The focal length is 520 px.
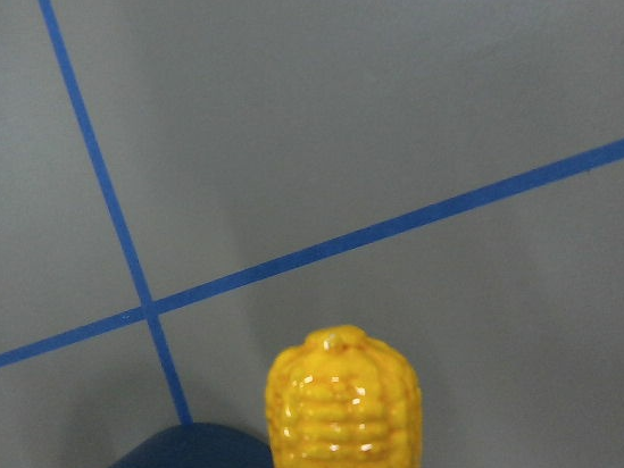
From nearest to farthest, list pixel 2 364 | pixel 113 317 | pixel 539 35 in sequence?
pixel 539 35
pixel 113 317
pixel 2 364

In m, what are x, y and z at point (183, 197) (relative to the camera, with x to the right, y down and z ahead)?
(-0.088, -0.025, 0.358)

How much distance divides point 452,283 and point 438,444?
0.10 meters

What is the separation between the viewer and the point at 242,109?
0.34 meters

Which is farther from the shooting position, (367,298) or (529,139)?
(367,298)

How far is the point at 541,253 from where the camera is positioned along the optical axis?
0.968ft

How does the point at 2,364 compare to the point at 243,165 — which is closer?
the point at 243,165

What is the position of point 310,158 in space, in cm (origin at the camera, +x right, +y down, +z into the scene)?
(-0.1, -4.8, 33.0)

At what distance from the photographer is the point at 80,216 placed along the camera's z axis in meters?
0.38

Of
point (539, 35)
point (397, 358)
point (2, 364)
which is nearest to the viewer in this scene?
point (397, 358)

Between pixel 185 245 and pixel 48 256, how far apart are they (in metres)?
0.12

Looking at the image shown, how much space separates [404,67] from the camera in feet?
1.02

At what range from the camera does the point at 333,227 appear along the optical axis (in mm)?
329

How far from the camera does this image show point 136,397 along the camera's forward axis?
37.8cm

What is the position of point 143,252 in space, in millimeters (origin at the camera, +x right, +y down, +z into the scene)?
(-119, 13, 369)

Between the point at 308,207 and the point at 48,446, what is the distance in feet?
0.92

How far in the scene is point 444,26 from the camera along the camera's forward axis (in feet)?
0.99

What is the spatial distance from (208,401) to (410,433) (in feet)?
0.77

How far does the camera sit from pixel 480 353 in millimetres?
308

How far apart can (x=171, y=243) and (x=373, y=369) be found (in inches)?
9.39

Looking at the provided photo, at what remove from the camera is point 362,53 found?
31.7cm
